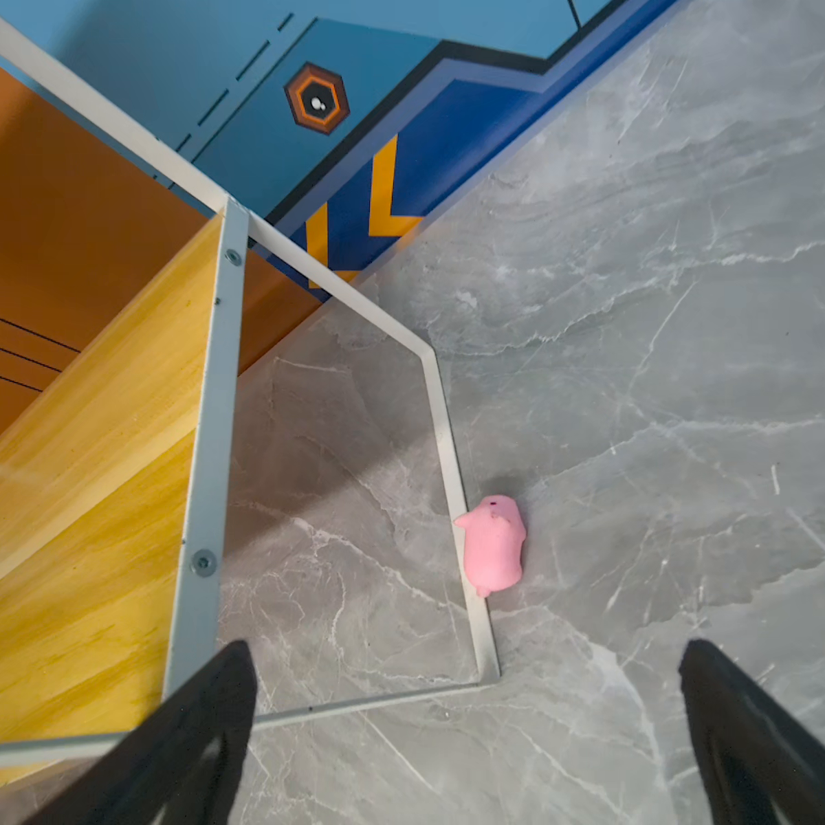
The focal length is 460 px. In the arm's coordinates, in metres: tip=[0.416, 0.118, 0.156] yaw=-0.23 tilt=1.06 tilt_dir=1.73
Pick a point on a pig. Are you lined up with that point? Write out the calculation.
Pig: pixel (493, 547)
Spot straight below the gripper: (646, 655)
Offset right in the image ≈ -0.061 m
Offset up in the image ≈ 0.045 m
Image right, in the arm's axes = (cos(yaw), sin(yaw)) = (cos(-0.23), sin(-0.23)) = (0.974, -0.228)
Image up, in the arm's axes = (-sin(yaw), cos(yaw)) = (0.228, 0.974)
Move = offset right × image right + offset up × image up = -0.061 × (0.974, -0.228) + 0.045 × (0.228, 0.974) = (-0.049, 0.058) m
Goal = tip + move = (0.416, 0.118) + (-0.049, 0.058) = (0.367, 0.176) m
Length of the move = √((-0.049)² + 0.058²) = 0.076 m
Lined up (within 0.02 m)? 0.076 ≥ 0.02, so no
